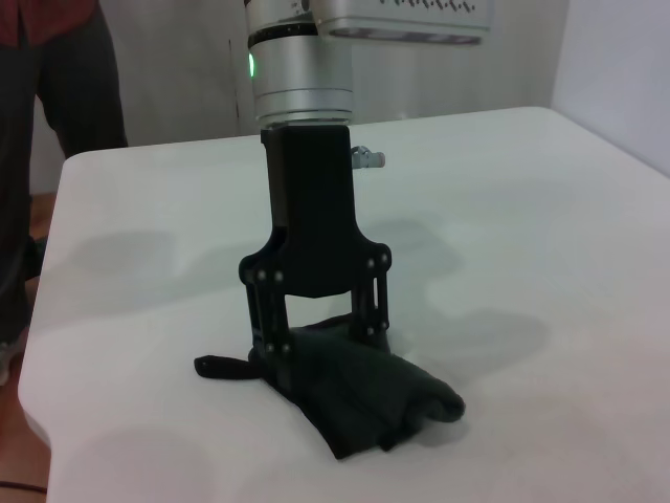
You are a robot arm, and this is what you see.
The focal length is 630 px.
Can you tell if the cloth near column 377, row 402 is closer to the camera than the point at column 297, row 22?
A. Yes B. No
B.

